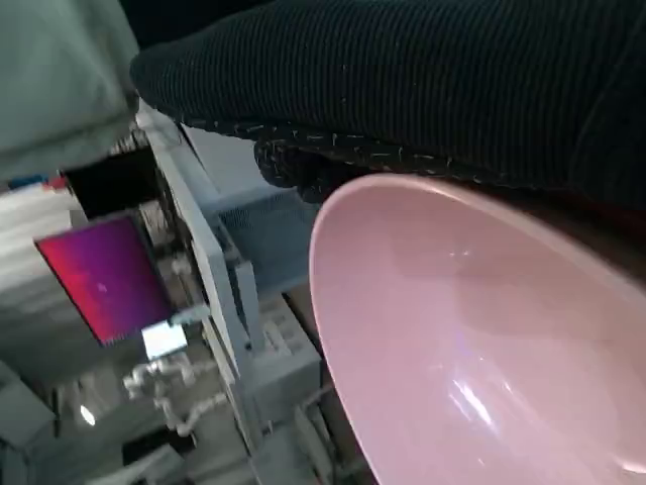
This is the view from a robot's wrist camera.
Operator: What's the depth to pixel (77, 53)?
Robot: 558 millimetres
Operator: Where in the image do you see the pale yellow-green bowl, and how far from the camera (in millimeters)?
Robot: I don't see the pale yellow-green bowl anywhere in the frame.
